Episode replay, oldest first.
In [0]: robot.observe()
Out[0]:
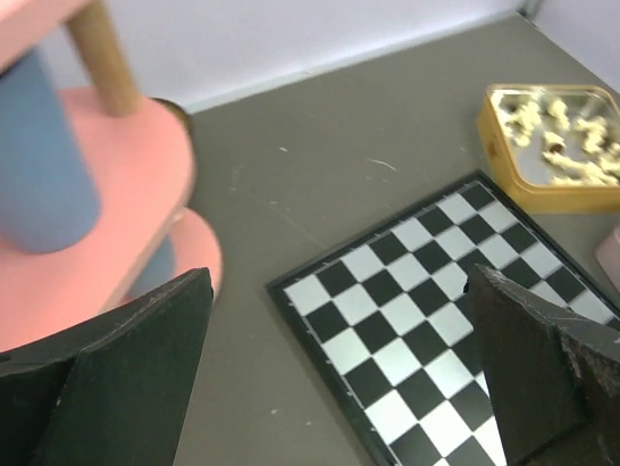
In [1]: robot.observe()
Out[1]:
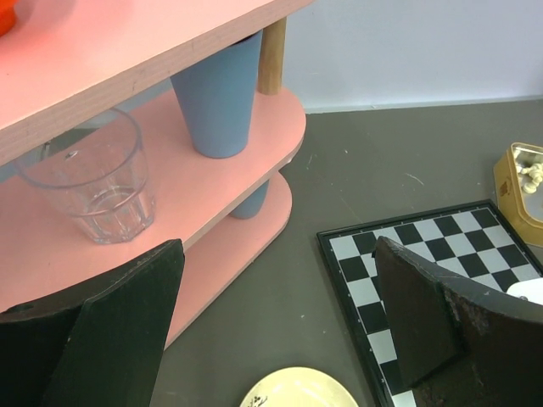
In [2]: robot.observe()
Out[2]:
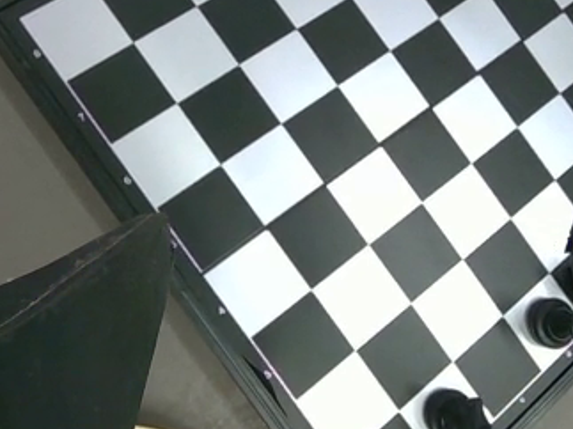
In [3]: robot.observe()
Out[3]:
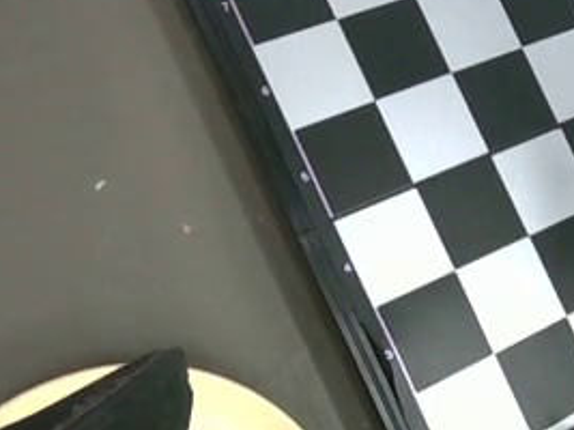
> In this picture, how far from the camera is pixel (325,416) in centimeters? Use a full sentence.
The camera is separated from pixel (325,416) by 32 cm.
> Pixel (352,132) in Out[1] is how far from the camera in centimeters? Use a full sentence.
Judging by eye, pixel (352,132) in Out[1] is 67 cm from the camera.
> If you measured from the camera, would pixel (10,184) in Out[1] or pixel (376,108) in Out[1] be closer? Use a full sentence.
The nearer to the camera, of pixel (10,184) in Out[1] and pixel (376,108) in Out[1], is pixel (10,184) in Out[1].
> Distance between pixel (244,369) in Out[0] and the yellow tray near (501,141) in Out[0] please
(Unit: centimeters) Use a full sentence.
The real-world distance between pixel (244,369) in Out[0] and the yellow tray near (501,141) in Out[0] is approximately 42 cm.
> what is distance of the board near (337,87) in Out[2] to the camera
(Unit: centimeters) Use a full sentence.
From the lens, the board near (337,87) in Out[2] is about 35 cm away.
